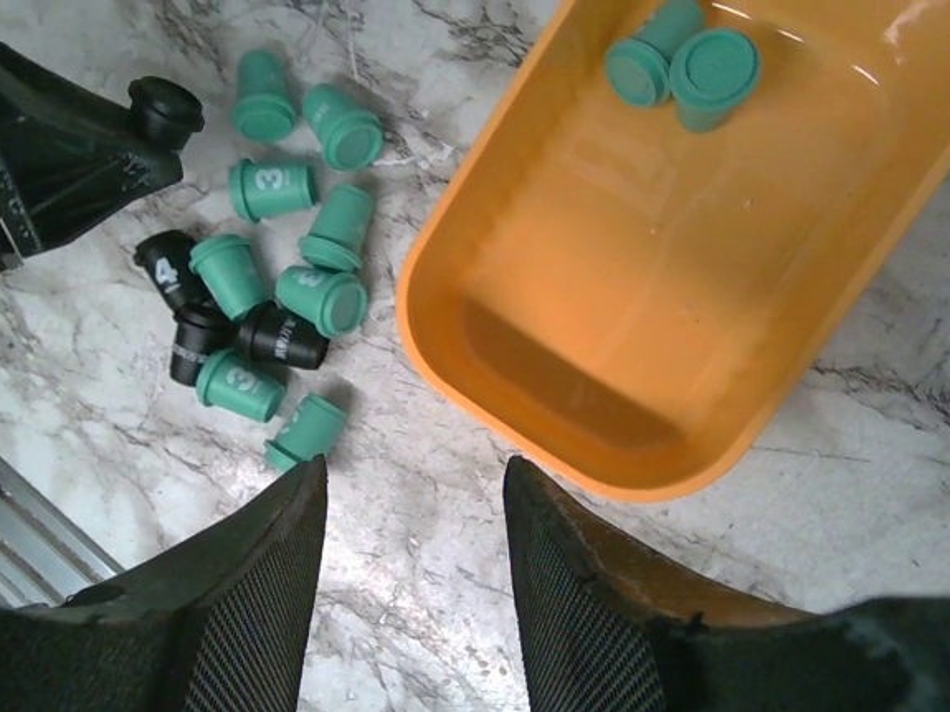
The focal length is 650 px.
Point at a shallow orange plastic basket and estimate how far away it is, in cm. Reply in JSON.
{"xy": [625, 281], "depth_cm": 32.6}
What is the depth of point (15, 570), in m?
0.433
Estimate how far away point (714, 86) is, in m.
0.278
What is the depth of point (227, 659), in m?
0.075
